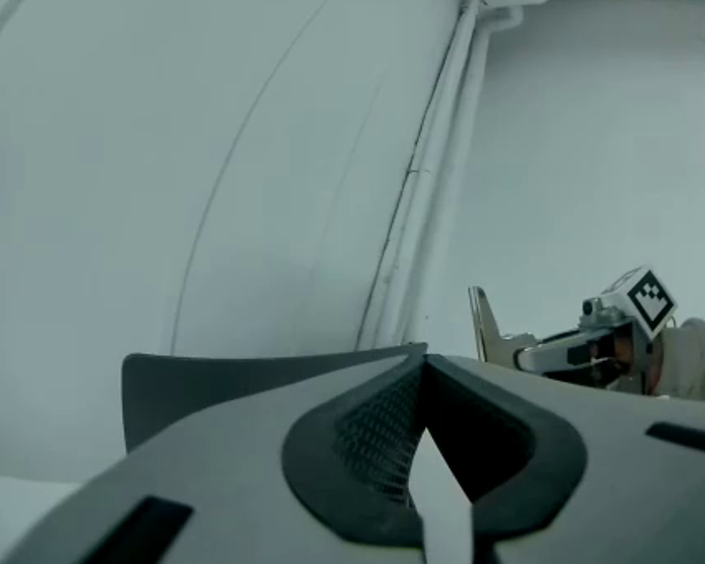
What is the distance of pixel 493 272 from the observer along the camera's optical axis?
0.95 metres

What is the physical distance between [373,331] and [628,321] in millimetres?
652

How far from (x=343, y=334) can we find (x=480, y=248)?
0.70 m

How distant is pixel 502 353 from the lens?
23.4cm

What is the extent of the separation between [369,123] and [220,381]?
27.07 inches

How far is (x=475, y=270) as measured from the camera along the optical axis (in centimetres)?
99.5

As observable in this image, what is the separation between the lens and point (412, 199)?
730mm

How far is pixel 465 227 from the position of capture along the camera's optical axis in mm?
1042

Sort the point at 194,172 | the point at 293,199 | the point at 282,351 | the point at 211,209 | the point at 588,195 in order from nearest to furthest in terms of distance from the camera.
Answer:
the point at 194,172
the point at 211,209
the point at 293,199
the point at 282,351
the point at 588,195

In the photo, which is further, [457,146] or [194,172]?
[457,146]

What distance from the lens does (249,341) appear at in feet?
1.80

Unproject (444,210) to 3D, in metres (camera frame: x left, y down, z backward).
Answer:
(-0.341, -0.268, -0.870)

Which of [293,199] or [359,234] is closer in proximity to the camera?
[293,199]

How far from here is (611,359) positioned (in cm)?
17.2

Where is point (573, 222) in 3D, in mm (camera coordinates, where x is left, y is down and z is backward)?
(-903, -223, -751)

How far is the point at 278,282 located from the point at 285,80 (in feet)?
1.42

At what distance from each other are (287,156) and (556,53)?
5.600 feet

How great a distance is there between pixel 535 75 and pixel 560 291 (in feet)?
4.11

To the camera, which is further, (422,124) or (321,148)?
(422,124)

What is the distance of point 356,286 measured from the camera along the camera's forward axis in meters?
0.75

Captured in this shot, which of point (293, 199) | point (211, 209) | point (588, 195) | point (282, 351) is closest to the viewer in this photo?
point (211, 209)

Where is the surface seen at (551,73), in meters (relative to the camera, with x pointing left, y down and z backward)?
(-1.052, -1.161, -0.791)

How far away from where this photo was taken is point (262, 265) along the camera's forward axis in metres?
0.53
